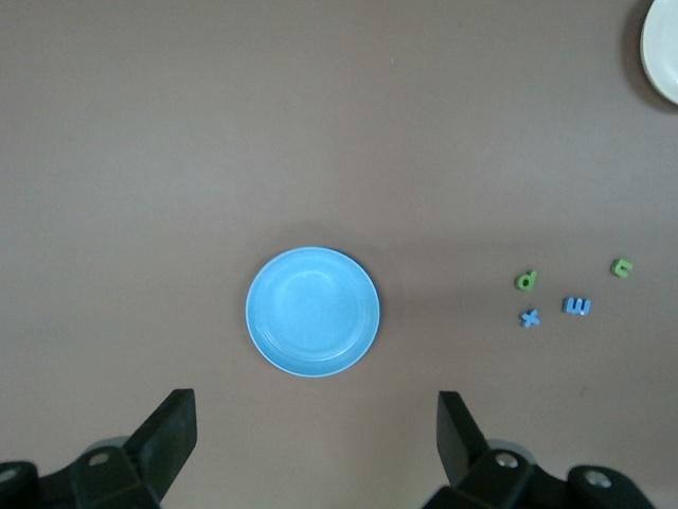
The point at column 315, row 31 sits twenty-three inches from the camera.
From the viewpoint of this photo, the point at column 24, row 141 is twenty-three inches away.
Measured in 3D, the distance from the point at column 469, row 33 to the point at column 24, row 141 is twenty-six inches.
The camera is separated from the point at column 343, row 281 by twenty-five inches.
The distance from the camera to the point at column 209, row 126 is twenty-four inches.
